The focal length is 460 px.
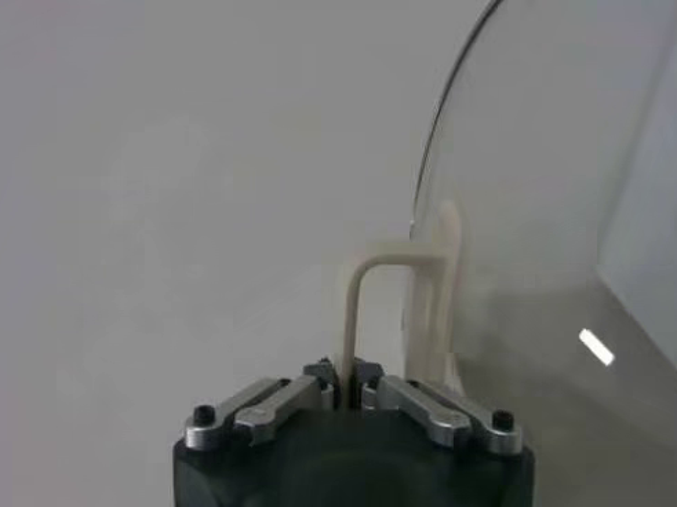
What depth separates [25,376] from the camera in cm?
63.9

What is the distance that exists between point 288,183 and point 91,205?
24.9 cm

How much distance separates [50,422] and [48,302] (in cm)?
19.5

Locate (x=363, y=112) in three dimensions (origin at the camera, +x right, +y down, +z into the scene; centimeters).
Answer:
(2.6, -15.1, 48.8)

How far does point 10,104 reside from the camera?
0.500 metres

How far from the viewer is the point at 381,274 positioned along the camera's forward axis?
0.597m

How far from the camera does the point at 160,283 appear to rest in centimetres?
60.5

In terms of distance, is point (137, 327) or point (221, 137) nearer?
point (221, 137)

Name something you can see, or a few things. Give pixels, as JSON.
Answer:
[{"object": "glass", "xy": [542, 207]}]

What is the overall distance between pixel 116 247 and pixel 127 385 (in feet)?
0.639

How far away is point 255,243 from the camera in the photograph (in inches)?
22.60

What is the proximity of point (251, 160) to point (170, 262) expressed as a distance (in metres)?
0.184

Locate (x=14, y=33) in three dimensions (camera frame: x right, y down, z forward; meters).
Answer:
(-0.341, -0.231, 0.462)

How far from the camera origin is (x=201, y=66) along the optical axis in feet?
1.534

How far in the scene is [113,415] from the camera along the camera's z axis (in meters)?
0.619

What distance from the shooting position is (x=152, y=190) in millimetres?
540

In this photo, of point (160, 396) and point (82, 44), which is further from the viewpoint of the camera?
point (160, 396)

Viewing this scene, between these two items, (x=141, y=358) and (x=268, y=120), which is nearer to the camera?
(x=268, y=120)
